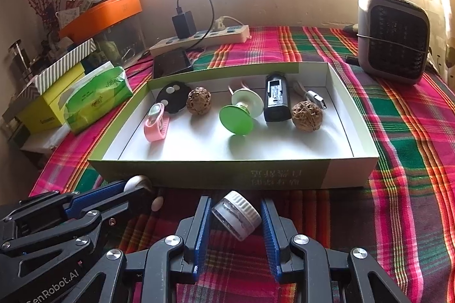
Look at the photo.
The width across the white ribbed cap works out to 26 mm.
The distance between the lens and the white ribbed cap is 104 mm.
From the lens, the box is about 135 mm away.
